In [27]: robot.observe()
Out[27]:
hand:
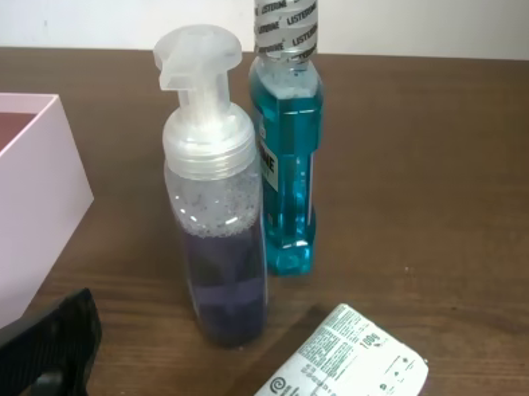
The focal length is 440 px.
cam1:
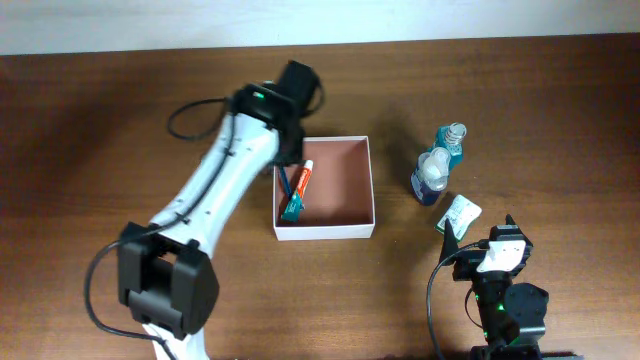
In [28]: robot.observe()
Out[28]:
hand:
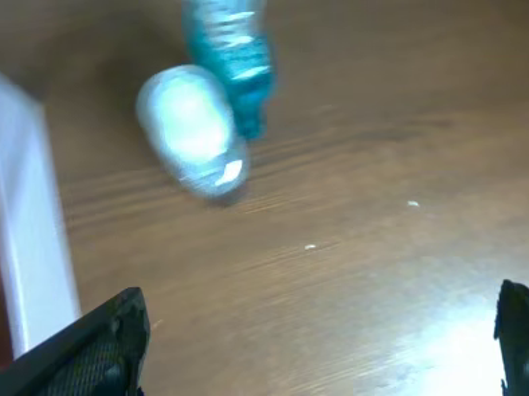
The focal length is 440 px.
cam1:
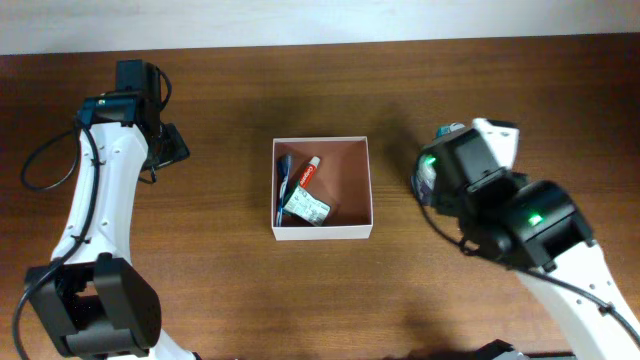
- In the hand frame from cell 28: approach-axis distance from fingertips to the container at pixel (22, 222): 15.9 cm
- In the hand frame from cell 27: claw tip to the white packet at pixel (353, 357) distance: 13.3 cm
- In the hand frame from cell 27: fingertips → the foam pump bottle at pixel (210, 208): 10.3 cm
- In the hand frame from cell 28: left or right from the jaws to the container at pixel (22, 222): Left
